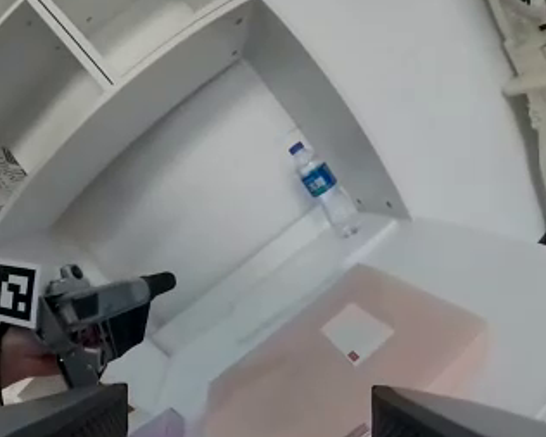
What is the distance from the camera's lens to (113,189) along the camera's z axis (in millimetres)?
624

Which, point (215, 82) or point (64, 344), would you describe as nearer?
point (64, 344)

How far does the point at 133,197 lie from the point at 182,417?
53.9 cm

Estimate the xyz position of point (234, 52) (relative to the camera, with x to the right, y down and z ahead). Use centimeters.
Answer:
(-8.3, -39.4, 57.6)

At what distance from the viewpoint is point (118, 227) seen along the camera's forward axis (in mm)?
639

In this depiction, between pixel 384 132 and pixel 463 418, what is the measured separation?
769 mm

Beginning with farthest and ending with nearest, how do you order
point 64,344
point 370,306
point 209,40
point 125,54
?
point 125,54 → point 209,40 → point 370,306 → point 64,344

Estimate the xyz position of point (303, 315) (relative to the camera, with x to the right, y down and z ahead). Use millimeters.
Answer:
(48, 147, 381)

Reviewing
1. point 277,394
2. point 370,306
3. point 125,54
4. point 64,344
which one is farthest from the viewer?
point 125,54

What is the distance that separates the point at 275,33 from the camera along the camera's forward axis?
0.452m

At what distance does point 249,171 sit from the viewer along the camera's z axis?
685mm

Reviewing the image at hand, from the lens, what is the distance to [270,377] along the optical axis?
29.8 centimetres

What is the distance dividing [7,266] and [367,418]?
0.378 metres

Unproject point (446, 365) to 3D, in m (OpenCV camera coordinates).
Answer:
(0.152, 0.118, 0.181)

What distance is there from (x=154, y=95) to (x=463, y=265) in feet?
1.993

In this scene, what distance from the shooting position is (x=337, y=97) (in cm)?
45.4

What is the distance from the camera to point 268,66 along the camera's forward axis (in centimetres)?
57.4

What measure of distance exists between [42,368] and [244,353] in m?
0.349

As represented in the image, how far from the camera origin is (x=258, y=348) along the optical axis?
1.223 ft

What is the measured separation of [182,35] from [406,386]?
0.552 m

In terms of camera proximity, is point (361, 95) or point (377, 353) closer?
point (377, 353)

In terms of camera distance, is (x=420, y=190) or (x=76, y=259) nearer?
(x=76, y=259)

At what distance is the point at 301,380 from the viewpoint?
264 millimetres
